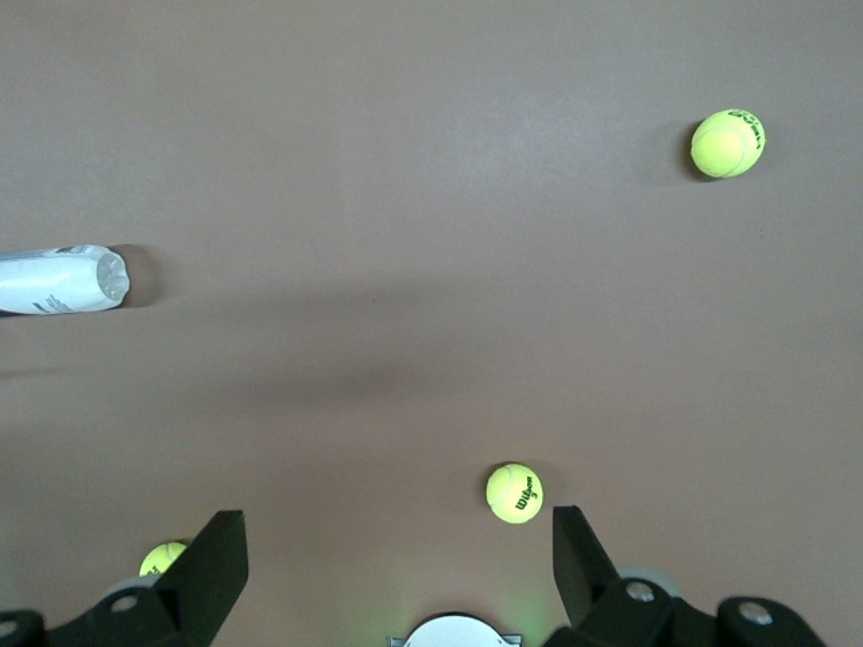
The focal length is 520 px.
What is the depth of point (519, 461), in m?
0.66
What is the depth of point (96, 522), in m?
0.71
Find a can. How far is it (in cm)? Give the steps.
Pixel: (61, 281)
Endpoints: (61, 248), (66, 313)
Apparent span = √((66 - 61)² + (313 - 248)²) = 65 px
Real span ≈ 7.0 cm
Distance from the camera = focal length × real span / apparent span = 520 × 7.0 / 65 = 56.0 cm
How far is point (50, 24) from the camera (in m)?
0.56
